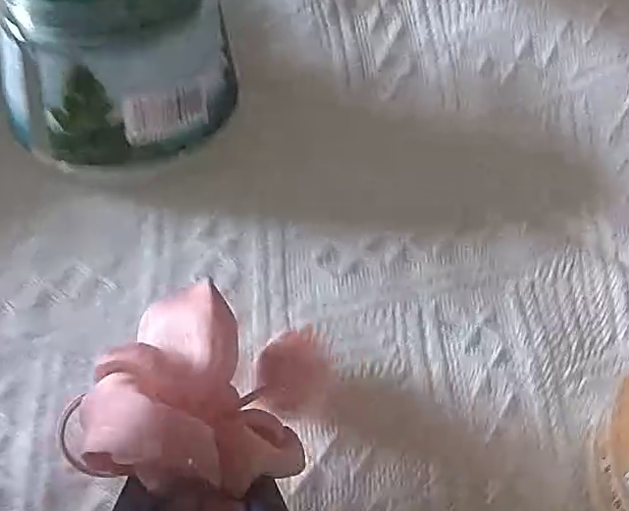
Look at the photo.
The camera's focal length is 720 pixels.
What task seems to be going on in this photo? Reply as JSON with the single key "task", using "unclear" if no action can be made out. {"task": "unclear"}
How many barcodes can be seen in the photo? There is one barcode in the photo.
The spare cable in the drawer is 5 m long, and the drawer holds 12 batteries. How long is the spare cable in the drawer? The spare cable in the drawer is 5 m long.
how far away is the spot seen at (187, 422) from the camera in this shot
(Unit: cm) No need to be exact. 13 cm
Can you tell if the spot at pixel (309, 209) is more than 10 cm away from the camera? Answer yes or no. Yes
Camera distance of the spot at pixel (491, 420)? (Unit: cm) No need to be exact. 22 cm
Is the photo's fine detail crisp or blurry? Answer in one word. Blurry
